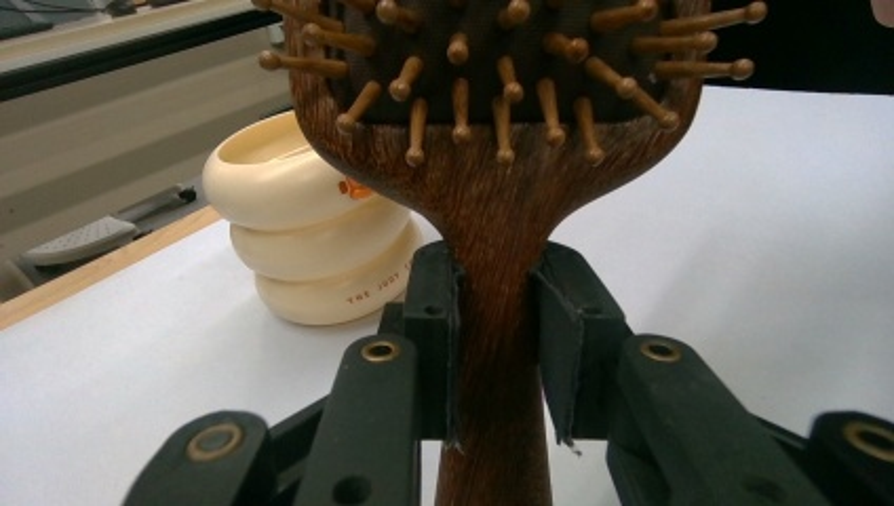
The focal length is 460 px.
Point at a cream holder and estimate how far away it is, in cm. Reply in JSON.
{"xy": [327, 239], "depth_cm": 22.0}
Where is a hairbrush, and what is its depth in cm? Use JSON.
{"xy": [492, 108], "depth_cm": 8.4}
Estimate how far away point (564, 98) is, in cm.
8.4
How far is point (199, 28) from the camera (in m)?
0.962
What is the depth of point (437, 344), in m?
0.074
